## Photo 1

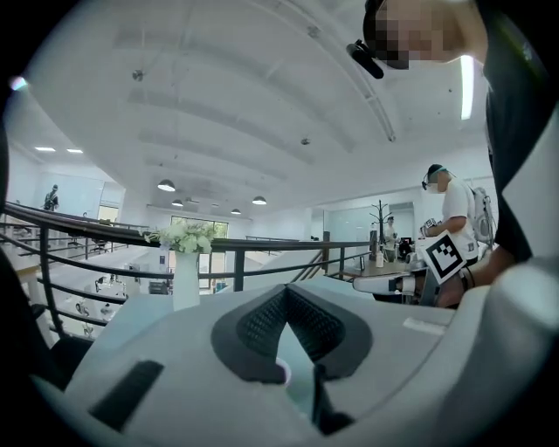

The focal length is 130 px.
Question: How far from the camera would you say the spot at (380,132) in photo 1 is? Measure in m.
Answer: 2.44 metres

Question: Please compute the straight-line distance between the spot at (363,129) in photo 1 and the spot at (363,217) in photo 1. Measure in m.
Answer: 3.02 metres

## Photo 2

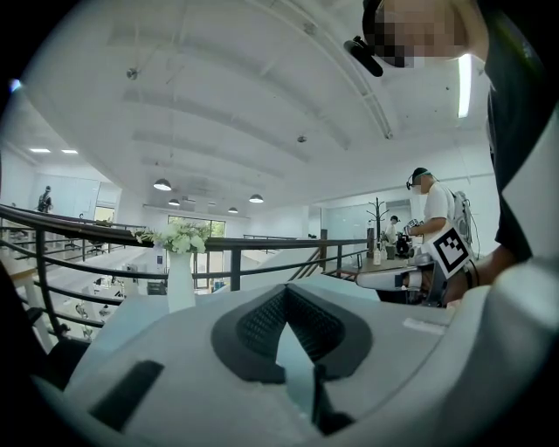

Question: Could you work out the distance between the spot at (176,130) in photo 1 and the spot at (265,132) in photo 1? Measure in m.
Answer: 2.51 metres

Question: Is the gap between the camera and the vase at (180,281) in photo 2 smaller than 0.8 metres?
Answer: yes

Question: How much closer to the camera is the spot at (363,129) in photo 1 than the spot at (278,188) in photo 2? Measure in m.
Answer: 3.10 metres

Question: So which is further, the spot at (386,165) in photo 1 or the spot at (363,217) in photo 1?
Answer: the spot at (363,217) in photo 1

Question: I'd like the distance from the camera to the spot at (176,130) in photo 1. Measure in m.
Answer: 2.56 metres

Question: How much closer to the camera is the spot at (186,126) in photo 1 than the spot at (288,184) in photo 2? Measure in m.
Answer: 2.70 metres

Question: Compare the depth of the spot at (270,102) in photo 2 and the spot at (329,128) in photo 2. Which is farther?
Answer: the spot at (329,128) in photo 2

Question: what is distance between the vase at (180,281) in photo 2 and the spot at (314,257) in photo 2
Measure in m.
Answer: 3.57 metres

